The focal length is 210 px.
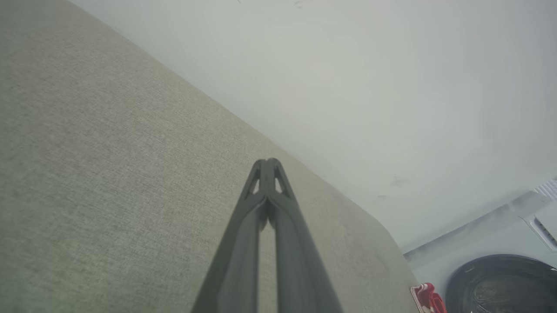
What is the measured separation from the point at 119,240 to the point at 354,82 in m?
0.64

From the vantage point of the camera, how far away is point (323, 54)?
580mm

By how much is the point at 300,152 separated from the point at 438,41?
50.8cm

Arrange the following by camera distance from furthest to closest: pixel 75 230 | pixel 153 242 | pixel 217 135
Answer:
1. pixel 217 135
2. pixel 153 242
3. pixel 75 230

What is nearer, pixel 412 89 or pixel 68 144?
pixel 68 144

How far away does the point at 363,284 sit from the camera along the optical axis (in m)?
0.34

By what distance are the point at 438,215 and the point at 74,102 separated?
4.241 ft

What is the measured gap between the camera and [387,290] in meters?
0.38

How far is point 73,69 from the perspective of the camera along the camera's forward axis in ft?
0.77

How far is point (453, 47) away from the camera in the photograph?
578mm

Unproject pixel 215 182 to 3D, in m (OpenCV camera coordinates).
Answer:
(-0.078, 0.042, 0.265)

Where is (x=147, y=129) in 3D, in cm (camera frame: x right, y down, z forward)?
(-15.2, -2.2, 24.7)

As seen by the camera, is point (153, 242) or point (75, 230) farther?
point (153, 242)

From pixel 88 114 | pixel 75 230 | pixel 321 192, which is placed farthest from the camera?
pixel 321 192

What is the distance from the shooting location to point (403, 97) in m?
0.66

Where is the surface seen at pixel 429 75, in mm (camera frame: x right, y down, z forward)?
(447, -216, 619)

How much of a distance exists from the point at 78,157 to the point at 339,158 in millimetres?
715

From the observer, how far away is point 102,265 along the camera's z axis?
0.14m

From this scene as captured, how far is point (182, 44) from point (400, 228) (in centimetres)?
117.9

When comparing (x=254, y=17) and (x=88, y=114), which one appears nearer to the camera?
(x=88, y=114)

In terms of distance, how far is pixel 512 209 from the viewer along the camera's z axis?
944mm

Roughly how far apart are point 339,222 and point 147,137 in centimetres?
36.6

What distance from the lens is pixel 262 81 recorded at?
614mm
